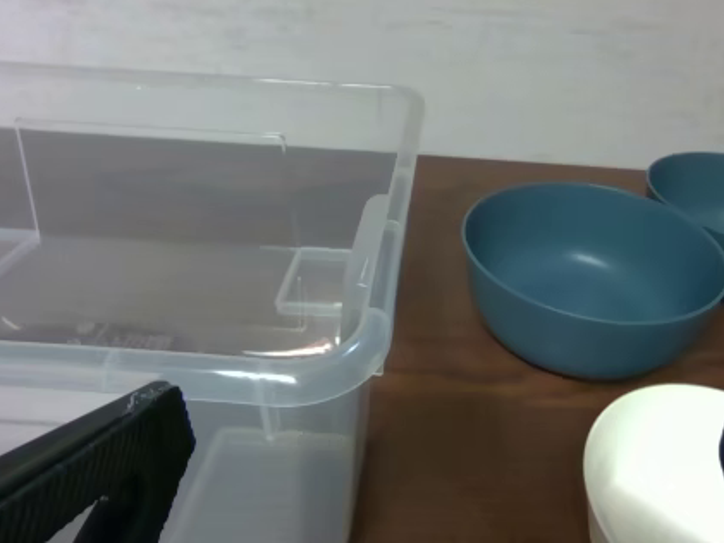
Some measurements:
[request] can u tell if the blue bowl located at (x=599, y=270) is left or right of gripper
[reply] right
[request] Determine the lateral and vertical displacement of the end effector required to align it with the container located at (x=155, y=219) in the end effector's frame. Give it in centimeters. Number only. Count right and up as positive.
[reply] (-22.2, -9.4)
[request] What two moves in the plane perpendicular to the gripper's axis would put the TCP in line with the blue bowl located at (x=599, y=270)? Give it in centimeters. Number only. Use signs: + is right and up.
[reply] (11.4, -13.4)
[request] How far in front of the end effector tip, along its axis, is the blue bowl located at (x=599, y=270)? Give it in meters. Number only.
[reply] 0.305
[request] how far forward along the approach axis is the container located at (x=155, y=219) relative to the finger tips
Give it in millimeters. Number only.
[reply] 311
